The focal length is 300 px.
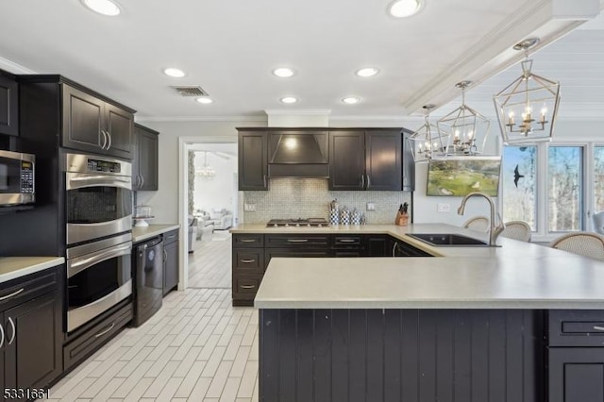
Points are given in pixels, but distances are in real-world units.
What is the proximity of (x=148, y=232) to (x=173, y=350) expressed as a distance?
143 cm

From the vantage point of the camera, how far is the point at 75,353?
230cm

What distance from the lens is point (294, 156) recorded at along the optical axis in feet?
13.1

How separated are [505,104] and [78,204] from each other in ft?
10.2

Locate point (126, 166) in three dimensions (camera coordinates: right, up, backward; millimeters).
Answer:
(-1744, 343, -2967)

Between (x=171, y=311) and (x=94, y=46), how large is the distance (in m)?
2.84

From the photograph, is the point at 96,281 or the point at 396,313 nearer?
the point at 396,313

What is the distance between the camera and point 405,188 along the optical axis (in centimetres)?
416

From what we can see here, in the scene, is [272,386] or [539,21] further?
[539,21]

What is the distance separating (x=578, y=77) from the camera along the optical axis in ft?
11.0

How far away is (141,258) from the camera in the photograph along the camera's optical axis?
10.6ft

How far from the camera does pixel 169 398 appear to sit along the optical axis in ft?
6.72

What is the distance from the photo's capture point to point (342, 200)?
4363 millimetres

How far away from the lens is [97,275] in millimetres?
2535

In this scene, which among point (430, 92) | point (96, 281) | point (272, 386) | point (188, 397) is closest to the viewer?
point (272, 386)

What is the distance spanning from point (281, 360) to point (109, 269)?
7.01 feet

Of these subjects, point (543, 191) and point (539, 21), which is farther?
point (543, 191)

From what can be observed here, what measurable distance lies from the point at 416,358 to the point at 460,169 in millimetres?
3631

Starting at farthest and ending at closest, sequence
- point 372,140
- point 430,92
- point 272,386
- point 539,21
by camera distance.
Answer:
1. point 372,140
2. point 430,92
3. point 539,21
4. point 272,386

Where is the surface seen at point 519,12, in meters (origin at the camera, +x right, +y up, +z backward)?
(1.31, 1.14, -1.80)

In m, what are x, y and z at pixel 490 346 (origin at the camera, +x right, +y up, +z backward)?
(0.85, -0.66, -1.34)

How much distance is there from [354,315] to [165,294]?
3638 mm

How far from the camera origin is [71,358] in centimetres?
225
